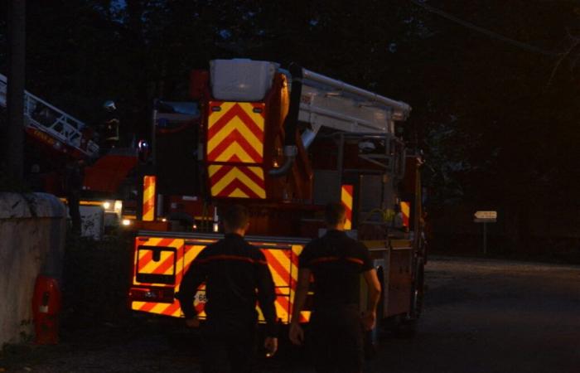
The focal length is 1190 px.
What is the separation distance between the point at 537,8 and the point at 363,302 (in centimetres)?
3106

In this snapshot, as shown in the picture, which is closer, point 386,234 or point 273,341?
point 273,341

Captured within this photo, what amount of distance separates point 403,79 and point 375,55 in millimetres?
4265

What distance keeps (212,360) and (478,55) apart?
4160 centimetres

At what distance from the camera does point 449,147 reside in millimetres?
58344

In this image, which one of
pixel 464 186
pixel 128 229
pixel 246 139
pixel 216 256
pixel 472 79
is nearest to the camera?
pixel 216 256

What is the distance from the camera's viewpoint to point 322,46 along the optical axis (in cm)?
4103

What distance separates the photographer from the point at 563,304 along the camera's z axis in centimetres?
2391

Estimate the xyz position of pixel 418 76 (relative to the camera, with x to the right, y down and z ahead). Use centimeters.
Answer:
(506, -434, 4706)

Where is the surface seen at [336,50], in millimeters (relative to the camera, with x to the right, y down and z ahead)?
(1609, -4684, 40938)

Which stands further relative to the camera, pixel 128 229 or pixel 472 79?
pixel 472 79

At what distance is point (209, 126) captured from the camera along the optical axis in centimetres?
1383

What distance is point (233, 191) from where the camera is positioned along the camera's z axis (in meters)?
14.0

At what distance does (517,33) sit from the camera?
42000 mm

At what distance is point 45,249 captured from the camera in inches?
574

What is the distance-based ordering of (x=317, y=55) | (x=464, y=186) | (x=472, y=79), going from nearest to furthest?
(x=317, y=55) < (x=472, y=79) < (x=464, y=186)

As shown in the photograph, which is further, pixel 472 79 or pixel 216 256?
pixel 472 79

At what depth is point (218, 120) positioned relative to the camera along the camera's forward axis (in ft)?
45.2

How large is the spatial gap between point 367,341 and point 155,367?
2.58 m

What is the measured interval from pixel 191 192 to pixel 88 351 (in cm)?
228

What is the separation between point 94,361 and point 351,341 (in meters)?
5.24

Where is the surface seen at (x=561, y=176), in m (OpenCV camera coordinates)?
(12.97, -0.46, 56.94)

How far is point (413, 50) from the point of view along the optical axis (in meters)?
46.8
